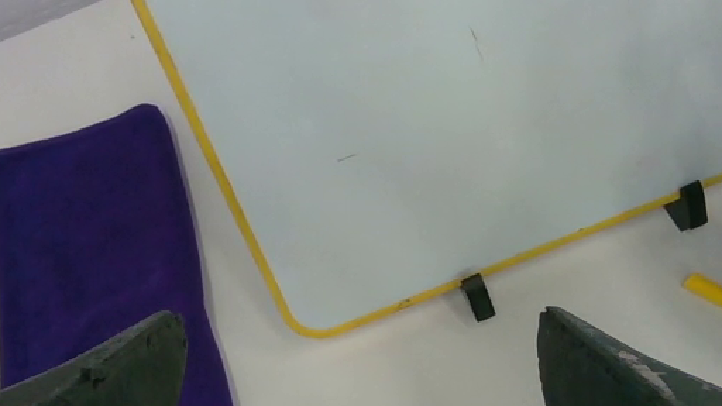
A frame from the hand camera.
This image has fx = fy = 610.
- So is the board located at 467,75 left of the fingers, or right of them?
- right
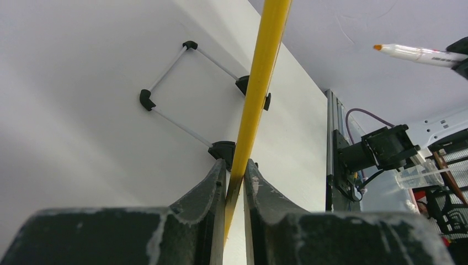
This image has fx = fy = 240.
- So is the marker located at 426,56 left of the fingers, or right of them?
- right
